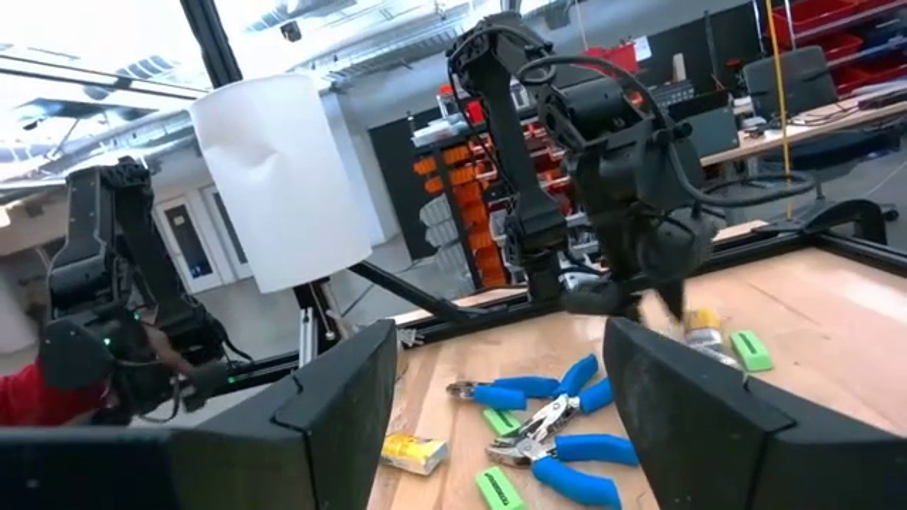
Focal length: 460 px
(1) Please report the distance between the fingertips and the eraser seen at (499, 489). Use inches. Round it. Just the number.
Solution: 11
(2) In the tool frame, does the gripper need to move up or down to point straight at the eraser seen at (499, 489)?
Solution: down
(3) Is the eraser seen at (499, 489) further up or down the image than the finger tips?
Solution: down
